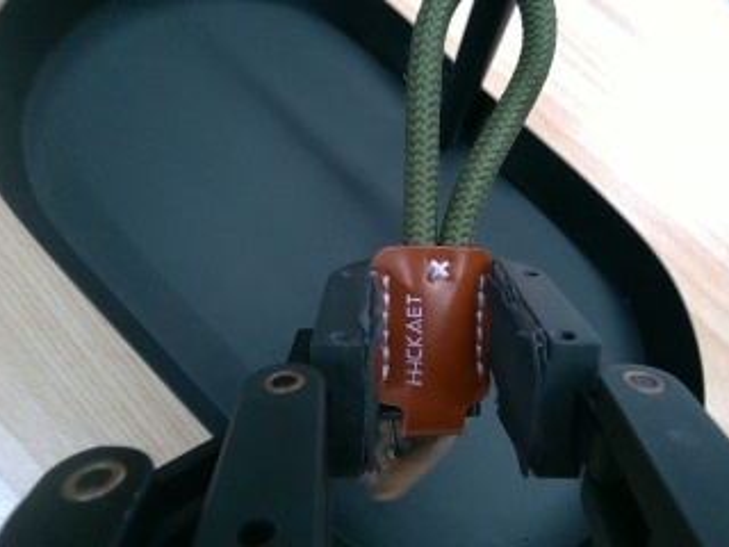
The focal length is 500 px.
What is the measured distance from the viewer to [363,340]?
0.08m

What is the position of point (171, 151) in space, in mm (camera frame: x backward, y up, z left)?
(-208, 50, 79)

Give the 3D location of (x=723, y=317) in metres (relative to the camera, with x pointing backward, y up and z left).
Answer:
(-0.201, -0.019, -0.152)

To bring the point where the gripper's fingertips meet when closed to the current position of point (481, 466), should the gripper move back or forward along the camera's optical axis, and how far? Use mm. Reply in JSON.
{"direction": "forward", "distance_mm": 69}

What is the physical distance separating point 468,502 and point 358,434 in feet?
0.40

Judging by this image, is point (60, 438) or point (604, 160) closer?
point (60, 438)

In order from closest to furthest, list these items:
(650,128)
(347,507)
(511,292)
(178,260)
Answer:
(511,292)
(347,507)
(178,260)
(650,128)

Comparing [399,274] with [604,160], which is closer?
[399,274]

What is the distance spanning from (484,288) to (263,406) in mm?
53

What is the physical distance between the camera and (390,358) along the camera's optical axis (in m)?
0.10

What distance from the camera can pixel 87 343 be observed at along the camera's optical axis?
0.19 meters

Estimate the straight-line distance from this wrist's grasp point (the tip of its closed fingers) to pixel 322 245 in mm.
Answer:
96

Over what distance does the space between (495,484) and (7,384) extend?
0.18 metres

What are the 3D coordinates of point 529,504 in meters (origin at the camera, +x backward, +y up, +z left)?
(-0.178, -0.085, -0.061)

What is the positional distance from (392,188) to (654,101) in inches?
5.26

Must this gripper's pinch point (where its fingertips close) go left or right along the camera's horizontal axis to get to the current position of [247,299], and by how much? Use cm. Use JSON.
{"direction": "left", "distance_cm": 6.0}

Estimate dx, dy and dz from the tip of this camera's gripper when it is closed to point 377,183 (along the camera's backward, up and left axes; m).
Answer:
(-0.097, 0.044, 0.009)

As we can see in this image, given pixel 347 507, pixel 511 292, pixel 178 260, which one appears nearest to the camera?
pixel 511 292

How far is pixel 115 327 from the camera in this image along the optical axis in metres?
0.19

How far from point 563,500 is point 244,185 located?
0.17 metres

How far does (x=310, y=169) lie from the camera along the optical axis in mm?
209

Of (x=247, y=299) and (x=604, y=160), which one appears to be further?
(x=604, y=160)

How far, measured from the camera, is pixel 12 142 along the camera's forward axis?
19.9 centimetres

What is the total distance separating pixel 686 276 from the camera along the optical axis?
8.04 inches

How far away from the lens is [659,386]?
0.07m

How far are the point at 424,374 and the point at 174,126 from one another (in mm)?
167

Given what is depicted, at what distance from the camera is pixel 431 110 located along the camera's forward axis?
9.9 cm
